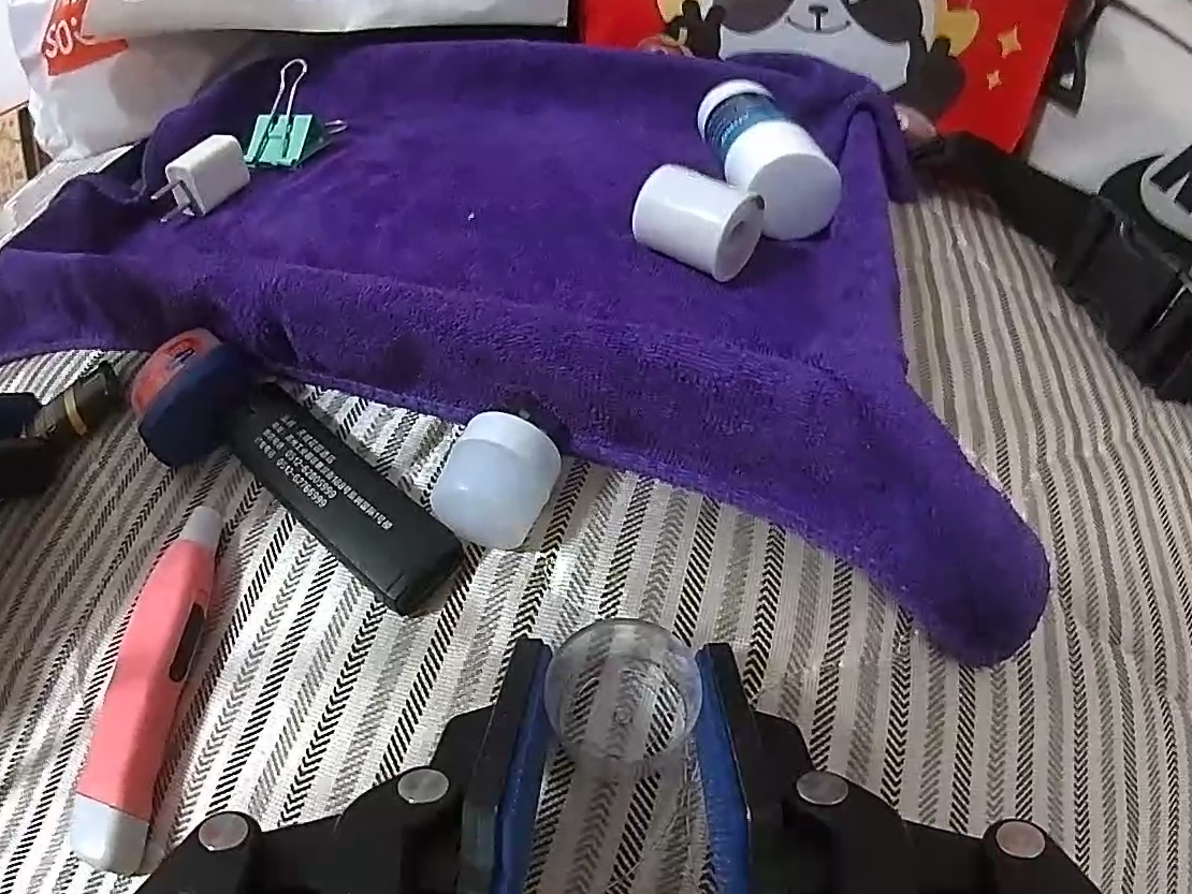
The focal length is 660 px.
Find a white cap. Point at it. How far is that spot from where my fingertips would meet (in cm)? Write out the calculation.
Where the fingertips would meet: at (629, 673), depth ≈ 12.9 cm
White cap: at (498, 478), depth ≈ 13.0 cm
Ahead = object depth − fingertip depth = 13.0 − 12.9 = 0.1 cm
Right of the fingertips ≈ -2.6 cm
Down from the fingertips ≈ -3.9 cm
Distance = √(ahead² + right² + down²) = √(0.1² + (-2.6)² + (-3.9)²) = 4.7 cm
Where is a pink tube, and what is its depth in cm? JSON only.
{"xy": [153, 675], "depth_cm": 10.8}
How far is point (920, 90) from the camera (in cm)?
24.2
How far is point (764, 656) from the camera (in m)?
0.13
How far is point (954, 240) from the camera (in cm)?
23.6
